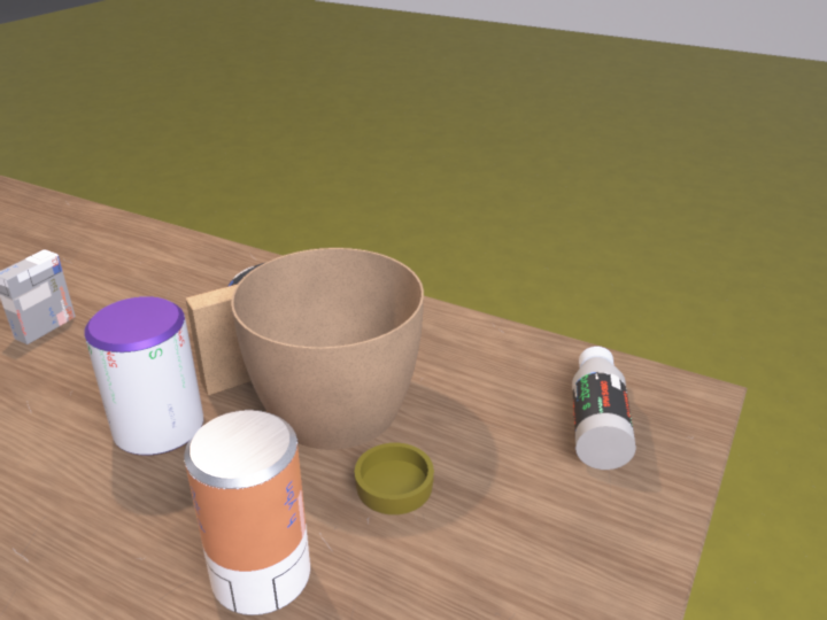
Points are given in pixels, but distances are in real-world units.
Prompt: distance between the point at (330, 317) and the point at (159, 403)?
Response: 0.17 m

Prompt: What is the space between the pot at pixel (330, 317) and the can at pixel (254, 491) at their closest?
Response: 0.07 m

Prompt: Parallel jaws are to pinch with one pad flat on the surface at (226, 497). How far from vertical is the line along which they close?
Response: 90°

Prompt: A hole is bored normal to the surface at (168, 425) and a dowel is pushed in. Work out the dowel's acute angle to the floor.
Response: 0°

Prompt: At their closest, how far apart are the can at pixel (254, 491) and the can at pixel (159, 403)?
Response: 0.12 m

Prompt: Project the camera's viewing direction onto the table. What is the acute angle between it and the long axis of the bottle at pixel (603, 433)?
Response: 7°

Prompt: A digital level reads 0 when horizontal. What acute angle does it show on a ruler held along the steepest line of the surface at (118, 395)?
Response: 90°

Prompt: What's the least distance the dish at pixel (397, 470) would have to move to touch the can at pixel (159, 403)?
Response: 0.14 m

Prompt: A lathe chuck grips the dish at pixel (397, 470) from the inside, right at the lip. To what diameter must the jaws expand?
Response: 0.05 m

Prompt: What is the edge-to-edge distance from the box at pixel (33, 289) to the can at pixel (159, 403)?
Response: 0.16 m

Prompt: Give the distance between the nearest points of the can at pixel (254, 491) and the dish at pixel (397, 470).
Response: 0.06 m

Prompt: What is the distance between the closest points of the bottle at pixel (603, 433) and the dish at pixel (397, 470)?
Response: 0.11 m

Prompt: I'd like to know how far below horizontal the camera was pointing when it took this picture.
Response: 33°

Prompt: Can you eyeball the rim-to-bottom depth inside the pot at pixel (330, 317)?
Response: 0.11 m

